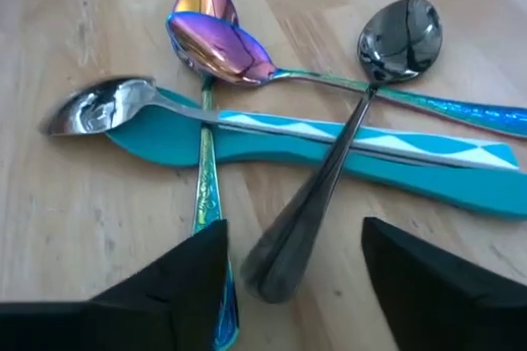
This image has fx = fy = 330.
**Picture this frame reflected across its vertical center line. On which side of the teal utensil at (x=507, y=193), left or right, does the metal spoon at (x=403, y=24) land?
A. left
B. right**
B

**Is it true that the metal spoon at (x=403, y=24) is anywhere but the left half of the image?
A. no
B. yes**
B

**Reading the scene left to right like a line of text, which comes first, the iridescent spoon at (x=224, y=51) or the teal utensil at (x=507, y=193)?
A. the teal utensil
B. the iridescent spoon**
B

